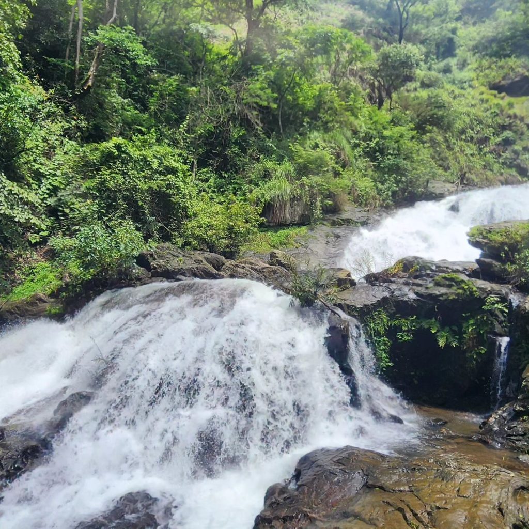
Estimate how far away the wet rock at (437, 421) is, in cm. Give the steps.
Endpoints: (427, 422), (447, 421)
Real size ≈ 39.4 cm
Apparent size = √((447 − 427)² + (422 − 421)²) = 20 px
Focal length ≈ 400 px
Depth = focal length × real size / apparent size = 400 × 39.4 / 20 = 788.0 cm
